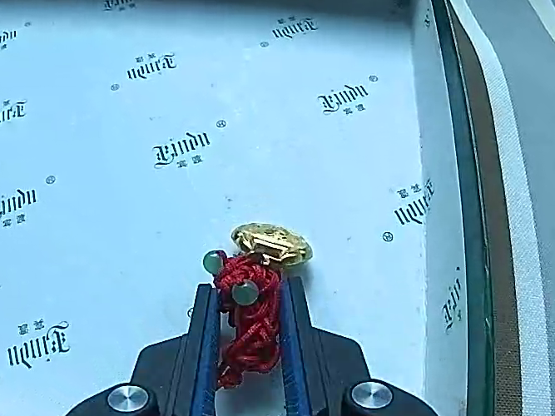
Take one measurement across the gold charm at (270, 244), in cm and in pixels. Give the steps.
True size ≈ 2.2 cm
Edges: (232, 233), (311, 257)
Size in pixels = √((311 − 232)² + (257 − 233)²) = 83 px
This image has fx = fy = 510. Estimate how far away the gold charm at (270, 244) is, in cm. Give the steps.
Depth = focal length × true size / size in pixels = 510 × 2.2 / 83 = 13.5 cm
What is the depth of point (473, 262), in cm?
10.8
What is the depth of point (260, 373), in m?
0.115
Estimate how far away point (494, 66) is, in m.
0.197
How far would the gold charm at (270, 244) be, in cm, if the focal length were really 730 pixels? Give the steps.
Depth = focal length × true size / size in pixels = 730 × 2.2 / 83 = 19.3 cm
